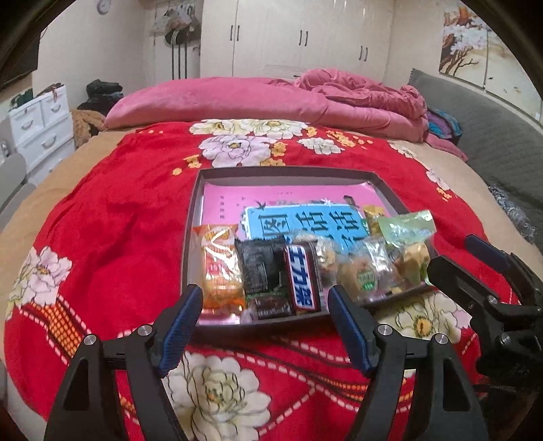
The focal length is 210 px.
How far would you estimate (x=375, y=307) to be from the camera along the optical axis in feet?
0.593

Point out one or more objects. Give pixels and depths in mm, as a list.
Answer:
- shallow dark grey rectangular tray (193,217): 234 mm
- red floral blanket (112,221): 224 mm

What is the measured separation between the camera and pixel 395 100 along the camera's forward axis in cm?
68.2

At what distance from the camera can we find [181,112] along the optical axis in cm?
51.9

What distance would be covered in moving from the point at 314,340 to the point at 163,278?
0.156m

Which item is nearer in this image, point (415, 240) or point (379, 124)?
point (415, 240)

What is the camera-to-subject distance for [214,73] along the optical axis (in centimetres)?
191.2

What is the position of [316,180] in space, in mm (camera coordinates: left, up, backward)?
(-80, 85, -329)

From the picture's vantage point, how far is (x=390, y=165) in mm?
407

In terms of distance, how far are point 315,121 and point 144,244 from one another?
0.624 metres

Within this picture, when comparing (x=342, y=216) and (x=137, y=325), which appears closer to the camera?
(x=137, y=325)

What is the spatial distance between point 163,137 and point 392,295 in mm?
526

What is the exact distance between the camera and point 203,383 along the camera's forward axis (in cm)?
12.1

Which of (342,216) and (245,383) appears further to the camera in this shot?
(342,216)

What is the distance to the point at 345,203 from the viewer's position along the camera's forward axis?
12.05 inches

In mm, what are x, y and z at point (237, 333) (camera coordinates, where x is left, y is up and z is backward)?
(24, -82, -156)

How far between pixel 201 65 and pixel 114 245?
2639mm

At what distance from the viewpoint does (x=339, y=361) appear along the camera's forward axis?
0.502 ft
